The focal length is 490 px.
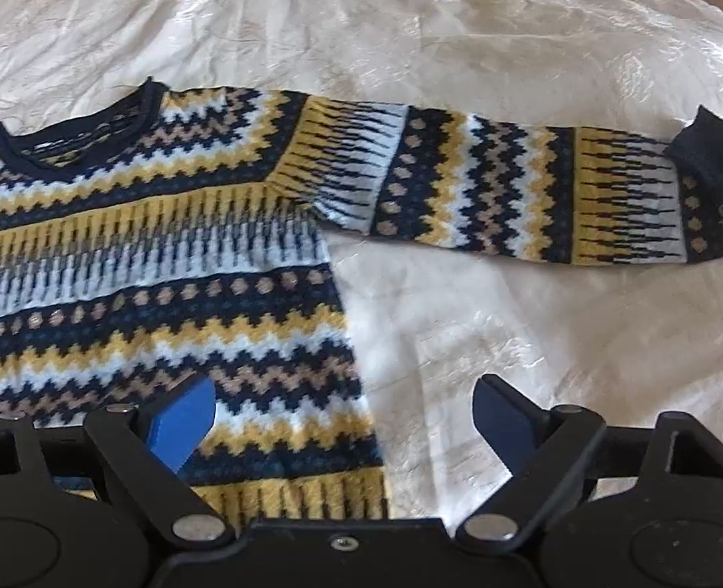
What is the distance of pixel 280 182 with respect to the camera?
0.362 metres

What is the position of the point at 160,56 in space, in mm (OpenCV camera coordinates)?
(-211, -248, 445)

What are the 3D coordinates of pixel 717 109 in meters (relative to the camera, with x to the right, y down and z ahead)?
(0.310, -0.155, 0.323)

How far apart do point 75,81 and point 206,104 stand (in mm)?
182

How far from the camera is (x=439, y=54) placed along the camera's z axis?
0.445 metres

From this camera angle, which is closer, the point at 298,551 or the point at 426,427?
the point at 298,551

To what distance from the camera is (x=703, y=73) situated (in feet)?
1.122

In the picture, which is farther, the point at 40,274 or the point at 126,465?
the point at 40,274

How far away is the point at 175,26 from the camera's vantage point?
46.9cm

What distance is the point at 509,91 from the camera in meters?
0.383

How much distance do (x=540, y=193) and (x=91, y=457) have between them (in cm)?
34.3

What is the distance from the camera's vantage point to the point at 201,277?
0.317 metres

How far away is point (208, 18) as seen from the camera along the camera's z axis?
49.2cm

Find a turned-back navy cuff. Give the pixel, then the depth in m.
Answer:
(709, 152), 0.294 m

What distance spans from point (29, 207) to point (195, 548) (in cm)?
39.7

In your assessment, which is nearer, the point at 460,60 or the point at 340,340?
the point at 340,340

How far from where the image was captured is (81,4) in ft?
1.736

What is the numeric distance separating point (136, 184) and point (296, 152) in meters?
0.131
